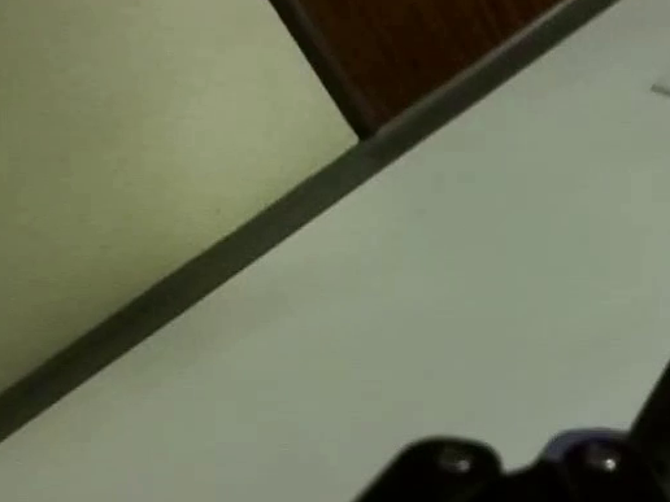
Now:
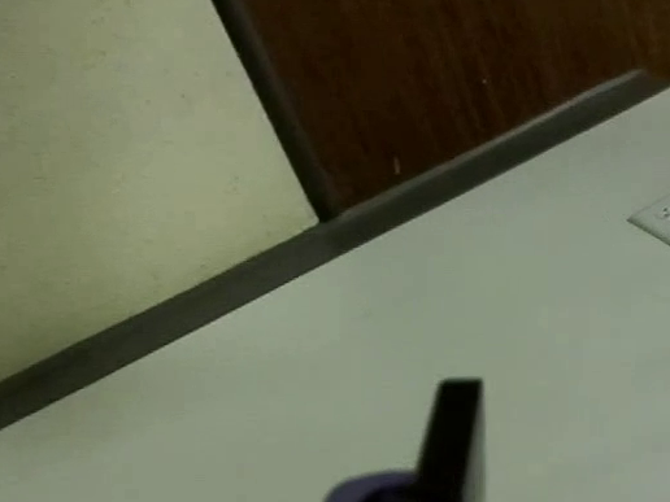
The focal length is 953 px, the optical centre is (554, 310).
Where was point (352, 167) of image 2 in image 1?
[382, 83]
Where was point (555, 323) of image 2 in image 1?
[598, 189]
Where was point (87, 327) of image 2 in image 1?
[163, 265]
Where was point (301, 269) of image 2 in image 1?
[352, 184]
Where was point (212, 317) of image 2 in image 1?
[277, 238]
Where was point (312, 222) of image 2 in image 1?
[353, 142]
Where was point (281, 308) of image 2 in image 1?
[339, 219]
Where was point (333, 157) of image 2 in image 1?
[362, 76]
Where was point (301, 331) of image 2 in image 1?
[363, 235]
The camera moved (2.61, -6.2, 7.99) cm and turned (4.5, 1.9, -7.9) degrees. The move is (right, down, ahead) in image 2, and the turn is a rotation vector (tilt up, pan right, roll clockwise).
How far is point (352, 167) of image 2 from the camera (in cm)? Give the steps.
Match in image 1: (382, 83)
Lens distortion: small
Without the rotation = (382, 83) rotated by (-4.5, -1.9, 7.9) degrees = (380, 136)
Disparity in y = 136 − 167 = -31 px
Pixels from centre = 136 − 310 = -174 px
Depth = (focal length × move down − pixels from centre × move ahead) ÷ disparity = (953 × (-6.2) − (-174) × 7.99) ÷ (-31) = (-5908.6 − (-1390.26)) ÷ (-31) = -4518.34 ÷ (-31) = 145.8 cm
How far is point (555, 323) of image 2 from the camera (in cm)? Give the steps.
Match in image 1: (598, 189)
Lens distortion: small
Without the rotation = (598, 189) rotated by (-4.5, -1.9, 7.9) degrees = (577, 269)
Disparity in y = 269 − 323 = -54 px
Pixels from centre = 269 − 310 = -41 px
Depth = (focal length × move down − pixels from centre × move ahead) ÷ disparity = (953 × (-6.2) − (-41) × 7.99) ÷ (-54) = (-5908.6 − (-327.59)) ÷ (-54) = -5581.01 ÷ (-54) = 103.4 cm
